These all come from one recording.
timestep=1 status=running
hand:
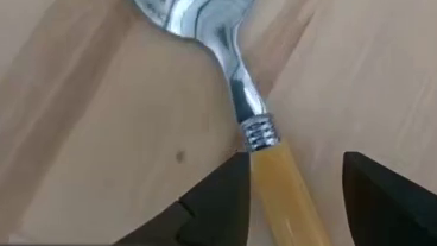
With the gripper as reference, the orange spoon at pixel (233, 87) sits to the left.
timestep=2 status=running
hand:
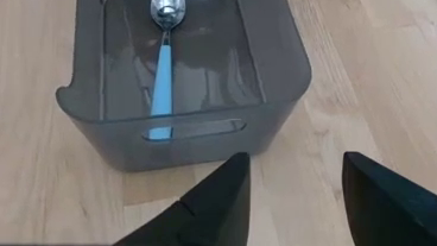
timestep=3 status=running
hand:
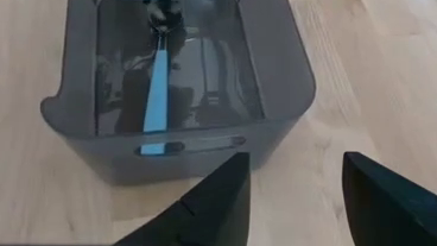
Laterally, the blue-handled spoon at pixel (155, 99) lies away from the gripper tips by 3 inches to the left.
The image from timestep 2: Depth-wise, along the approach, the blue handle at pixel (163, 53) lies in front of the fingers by 8 inches.
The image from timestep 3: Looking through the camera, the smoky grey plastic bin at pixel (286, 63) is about 9 inches away.
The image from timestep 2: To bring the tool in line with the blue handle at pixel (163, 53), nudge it left.
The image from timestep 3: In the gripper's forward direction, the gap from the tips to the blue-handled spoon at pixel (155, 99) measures 6 inches.
